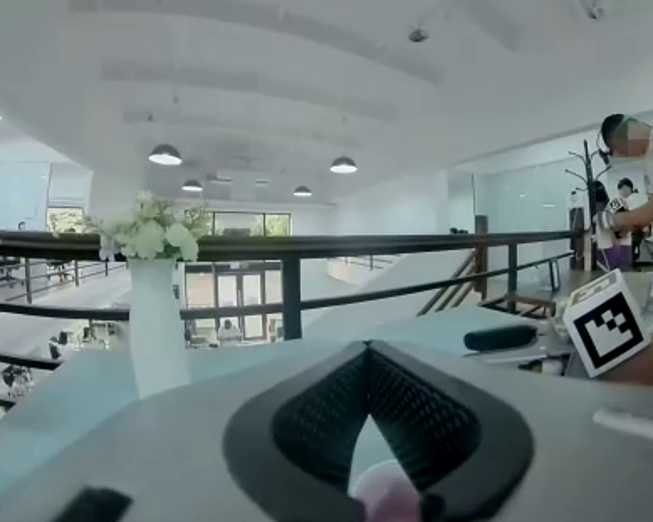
**Question:** Pick the farther one: the spot at pixel (361, 15) or the spot at pixel (413, 178).
**Answer:** Probably the spot at pixel (413, 178).

**Question:** please estimate depth for the spot at pixel (371, 15)
**Answer:** The depth is 7.3 feet.

**Question:** What's the camera's distance to the spot at pixel (195, 27)?
**Answer:** Maybe 7.8 feet.

**Question:** So how far away from us is the spot at pixel (452, 160) in this picture?
**Answer:** 12.4 feet.

**Question:** Quick one: the spot at pixel (474, 101) nearer the lens than the spot at pixel (165, 104)?
**Answer:** yes

**Question:** Measure how far the spot at pixel (452, 160) and the spot at pixel (413, 178) are from each other.
**Answer:** 3.1 feet

**Question:** How far is the spot at pixel (361, 15) to the spot at pixel (165, 104)?
**Answer:** approx 12.3 feet

